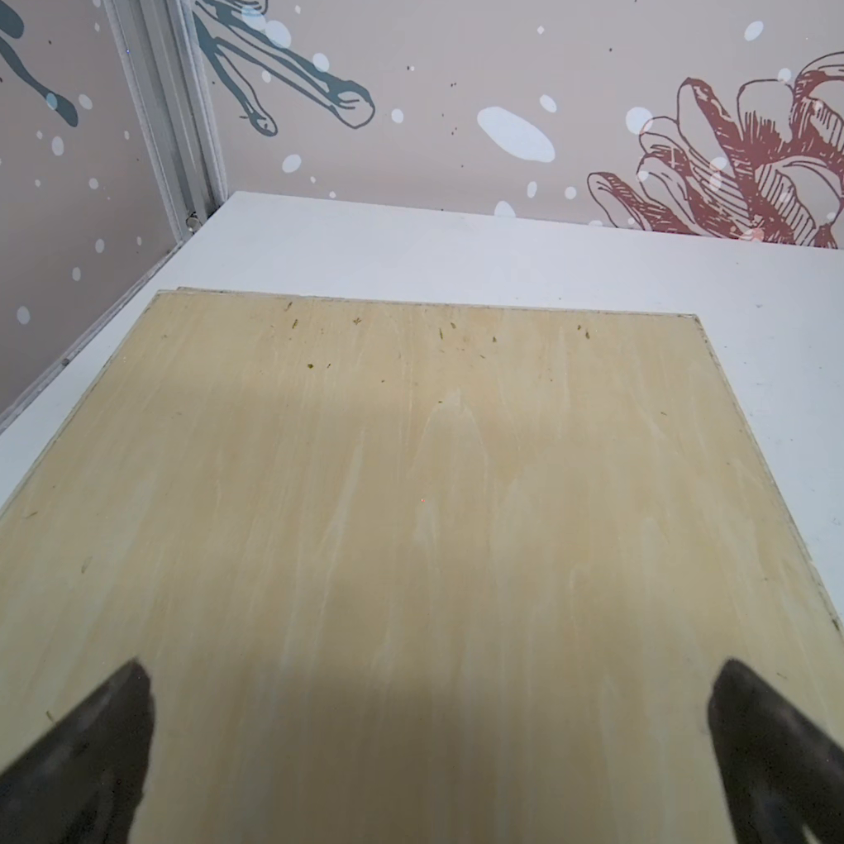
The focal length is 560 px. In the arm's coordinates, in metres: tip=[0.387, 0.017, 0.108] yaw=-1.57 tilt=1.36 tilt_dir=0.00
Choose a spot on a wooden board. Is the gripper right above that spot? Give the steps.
Wooden board: pixel (428, 537)
Spot straight below the gripper: (424, 832)
Offset right in the image ≈ 0.001 m
Offset up in the image ≈ 0.082 m
Image right, in the arm's axes = (cos(yaw), sin(yaw)) = (cos(-1.57), sin(-1.57)) = (0.001, -1.000)
Image up, in the arm's axes = (-sin(yaw), cos(yaw)) = (1.000, 0.001)
Move = offset right × image right + offset up × image up = 0.001 × (0.001, -1.000) + 0.082 × (1.000, 0.001) = (0.082, -0.001) m
Goal = tip + move = (0.387, 0.017) + (0.082, -0.001) = (0.469, 0.016) m
Distance to move = √(0.082² + (-0.001)²) = 0.082 m
Lined up (within 0.02 m)? 0.082 ≥ 0.02, so no
